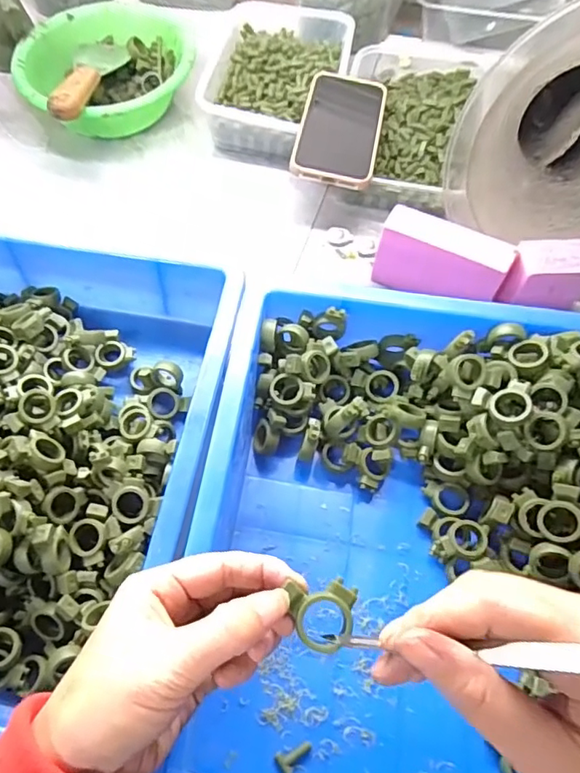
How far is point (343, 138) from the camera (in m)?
0.533
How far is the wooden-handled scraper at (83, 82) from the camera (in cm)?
59.8
